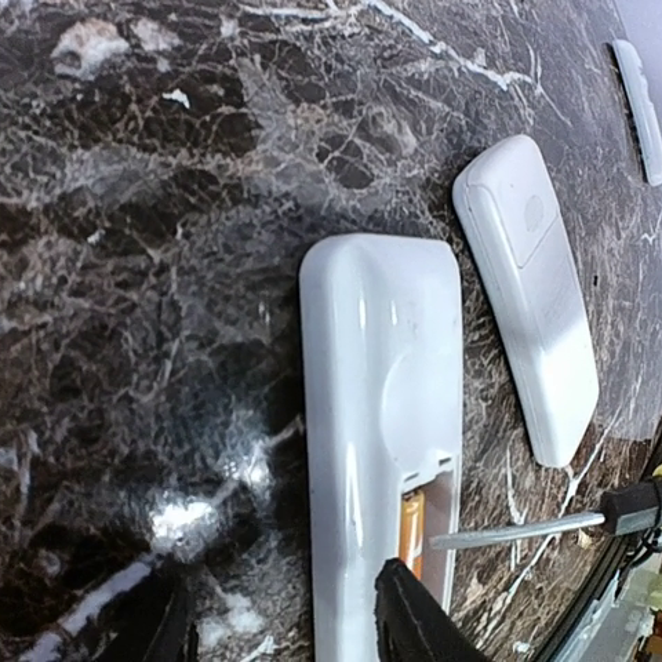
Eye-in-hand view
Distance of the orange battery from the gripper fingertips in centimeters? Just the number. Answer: 3.8
